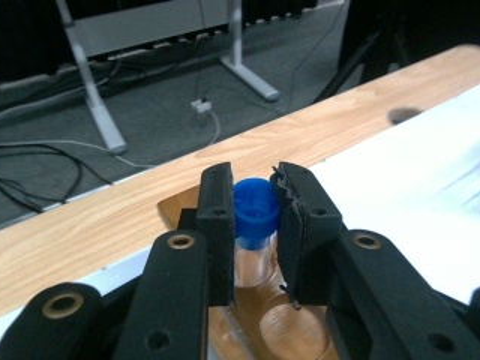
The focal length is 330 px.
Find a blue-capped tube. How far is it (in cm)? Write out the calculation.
Location: (255, 197)
Opposite edges: (256, 179), (256, 284)
Size in the image = 284 - 179 = 105 px
Physical size ~ 3.2 cm
Depth = focal length * physical size / size in the image = 330 * 3.2 / 105 = 10.1 cm
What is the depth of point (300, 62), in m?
1.812
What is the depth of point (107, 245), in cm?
25.9
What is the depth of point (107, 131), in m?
1.355
